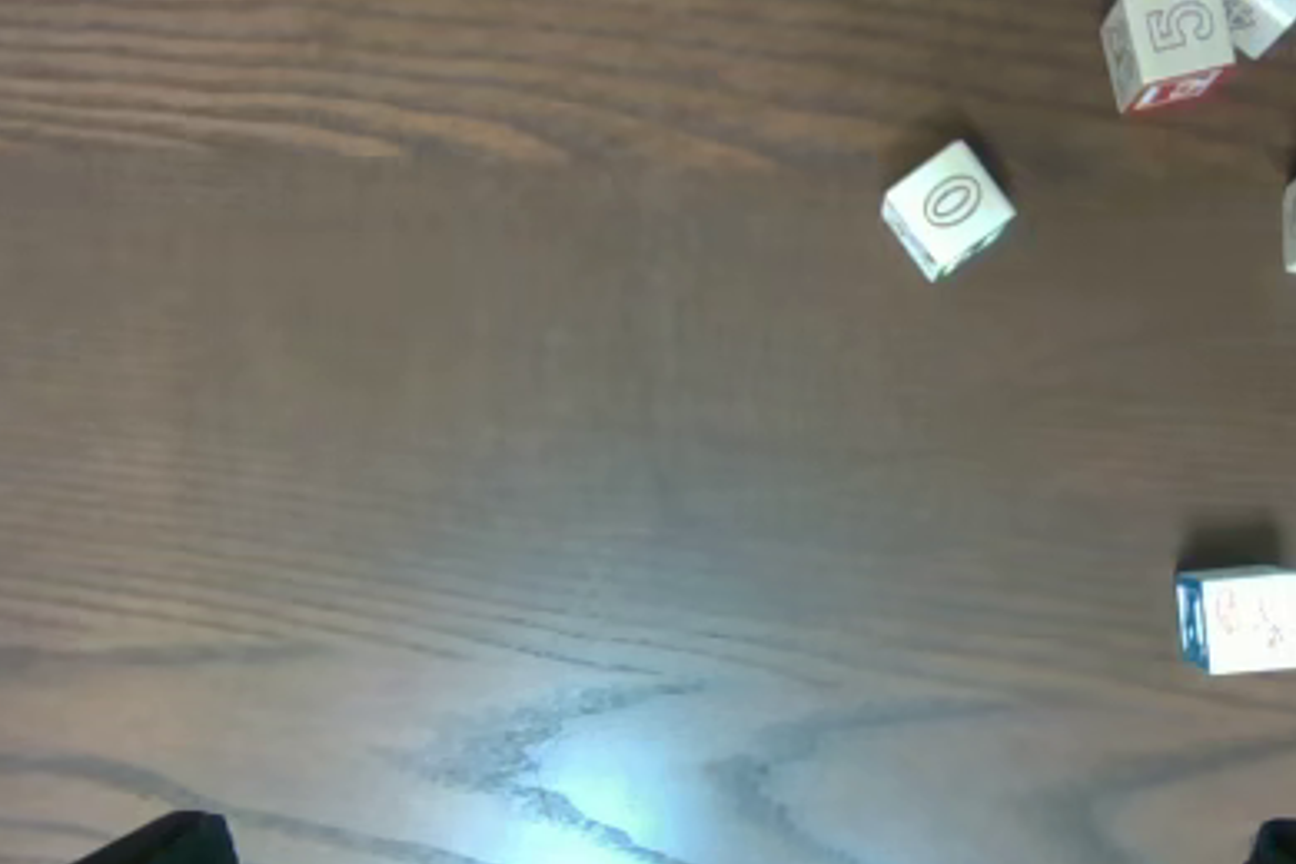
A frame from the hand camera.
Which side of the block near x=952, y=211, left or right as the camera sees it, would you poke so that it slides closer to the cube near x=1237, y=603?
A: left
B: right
A

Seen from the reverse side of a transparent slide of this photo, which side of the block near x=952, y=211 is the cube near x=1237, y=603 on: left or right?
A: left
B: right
A

